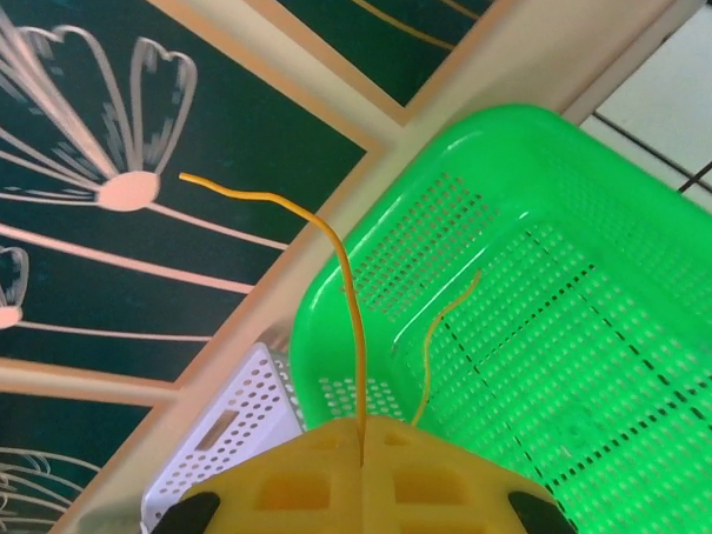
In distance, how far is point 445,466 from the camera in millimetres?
70

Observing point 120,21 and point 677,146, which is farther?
point 677,146

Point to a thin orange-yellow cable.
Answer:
(352, 304)

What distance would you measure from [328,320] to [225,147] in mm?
159

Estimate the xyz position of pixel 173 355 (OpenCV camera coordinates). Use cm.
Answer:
(-17.6, 8.6, 44.5)

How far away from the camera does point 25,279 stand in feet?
1.096

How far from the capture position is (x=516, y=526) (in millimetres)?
55

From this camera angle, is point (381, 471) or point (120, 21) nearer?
point (381, 471)

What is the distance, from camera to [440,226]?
0.373 metres

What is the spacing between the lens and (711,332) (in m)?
0.261

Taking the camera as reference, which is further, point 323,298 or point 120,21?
point 323,298

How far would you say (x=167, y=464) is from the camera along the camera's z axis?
0.494 meters

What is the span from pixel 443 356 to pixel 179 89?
279 millimetres

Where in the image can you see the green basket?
(587, 336)

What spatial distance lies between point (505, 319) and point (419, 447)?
30.2 centimetres

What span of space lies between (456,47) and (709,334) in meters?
0.244

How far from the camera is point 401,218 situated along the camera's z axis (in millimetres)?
358

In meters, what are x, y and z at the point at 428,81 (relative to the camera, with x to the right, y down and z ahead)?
(0.054, -0.137, 0.344)

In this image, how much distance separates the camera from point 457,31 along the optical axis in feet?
1.067
